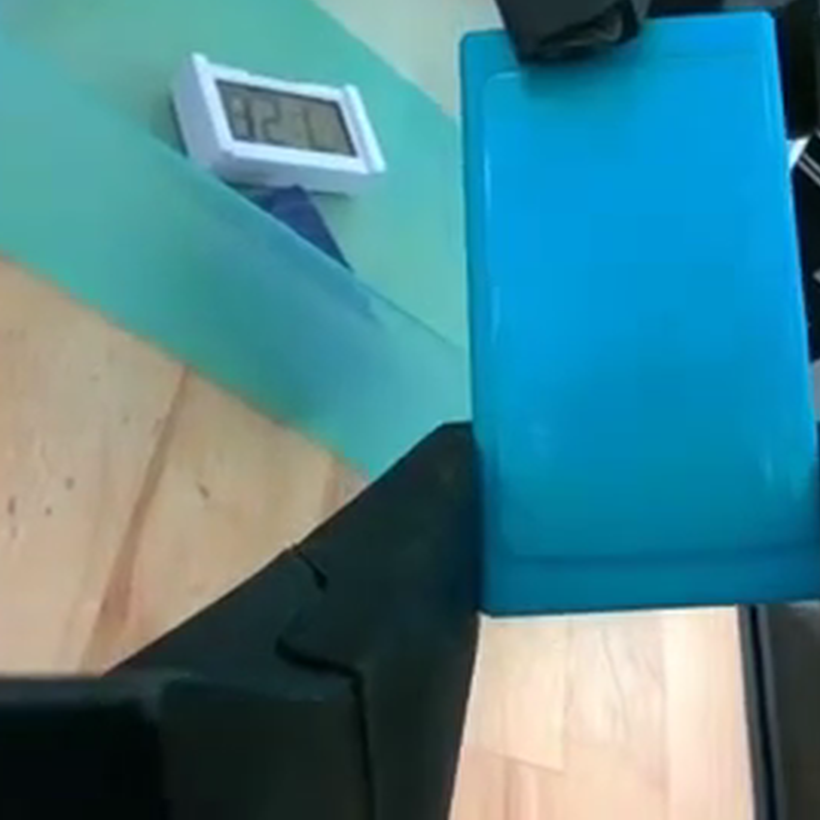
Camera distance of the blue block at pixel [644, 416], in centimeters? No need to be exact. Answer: About 10 centimeters.
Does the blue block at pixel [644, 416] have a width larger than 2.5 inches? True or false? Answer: False.
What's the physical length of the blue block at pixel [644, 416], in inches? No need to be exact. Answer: About 2 inches.
